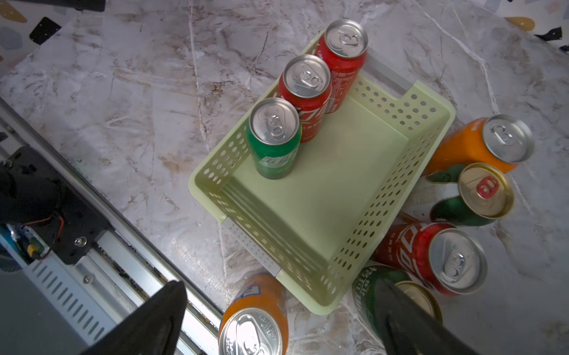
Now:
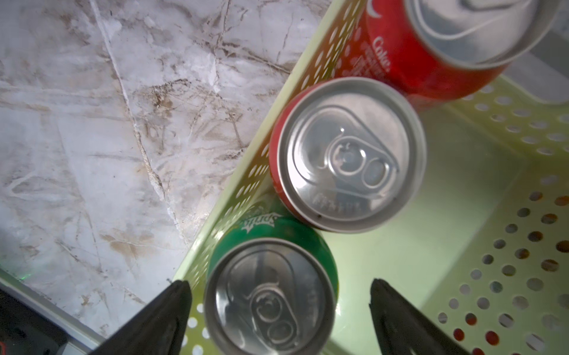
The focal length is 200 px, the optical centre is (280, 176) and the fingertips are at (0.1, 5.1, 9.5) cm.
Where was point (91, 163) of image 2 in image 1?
[166, 115]
